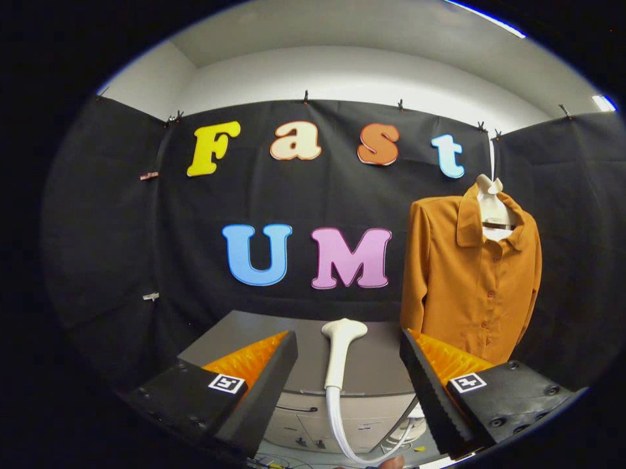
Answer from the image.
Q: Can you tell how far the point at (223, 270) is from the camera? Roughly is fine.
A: 95 centimetres
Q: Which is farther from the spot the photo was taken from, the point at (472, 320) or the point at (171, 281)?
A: the point at (171, 281)
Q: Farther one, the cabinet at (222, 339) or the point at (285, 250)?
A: the point at (285, 250)
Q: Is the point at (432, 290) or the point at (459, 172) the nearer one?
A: the point at (432, 290)
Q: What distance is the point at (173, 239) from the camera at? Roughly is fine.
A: 93 centimetres
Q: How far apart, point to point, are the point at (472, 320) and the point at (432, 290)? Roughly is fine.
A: 16 centimetres
